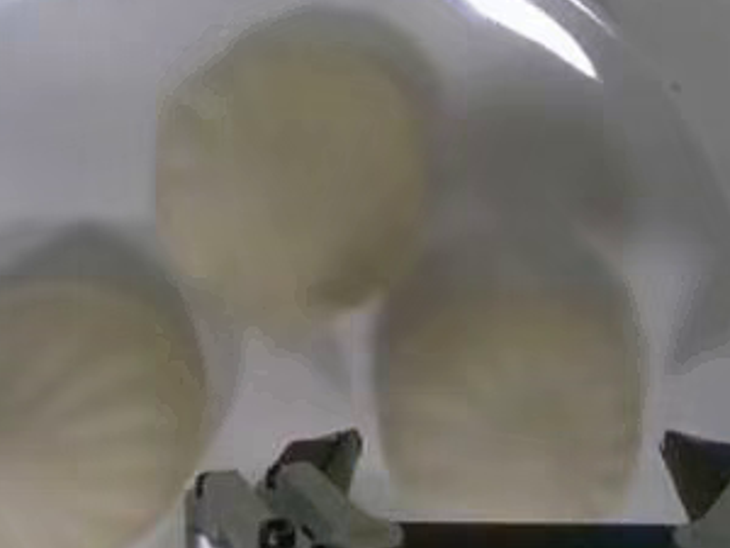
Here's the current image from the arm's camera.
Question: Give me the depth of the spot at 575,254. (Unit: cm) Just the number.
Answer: 24.5

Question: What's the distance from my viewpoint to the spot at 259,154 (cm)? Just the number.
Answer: 24.3

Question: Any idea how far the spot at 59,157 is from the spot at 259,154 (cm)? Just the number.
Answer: 5.6

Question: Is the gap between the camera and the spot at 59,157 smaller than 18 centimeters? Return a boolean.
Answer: false

